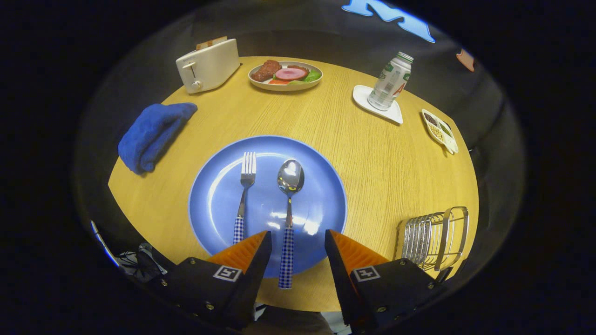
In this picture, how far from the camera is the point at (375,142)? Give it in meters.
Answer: Close to 0.268 meters.
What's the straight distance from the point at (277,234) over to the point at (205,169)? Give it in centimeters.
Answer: roughly 13.6 centimeters
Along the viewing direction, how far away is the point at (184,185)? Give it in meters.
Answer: Roughly 0.192 meters.
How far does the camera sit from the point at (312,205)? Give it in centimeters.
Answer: Depth: 19.4 centimeters.
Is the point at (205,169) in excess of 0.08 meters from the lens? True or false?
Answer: True.
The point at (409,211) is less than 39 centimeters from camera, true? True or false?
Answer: True.
